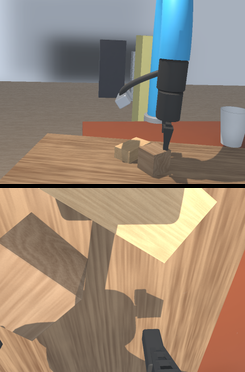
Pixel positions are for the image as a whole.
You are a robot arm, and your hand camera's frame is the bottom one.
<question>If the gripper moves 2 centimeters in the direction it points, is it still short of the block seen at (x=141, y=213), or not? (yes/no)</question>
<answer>Yes</answer>
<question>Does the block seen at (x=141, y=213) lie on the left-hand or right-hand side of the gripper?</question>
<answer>Should be right.</answer>
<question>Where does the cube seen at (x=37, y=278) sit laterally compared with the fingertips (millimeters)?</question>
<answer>14 millimeters to the left, approximately.</answer>
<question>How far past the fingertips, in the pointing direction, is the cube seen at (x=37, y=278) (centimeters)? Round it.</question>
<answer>1 centimeter forward.</answer>
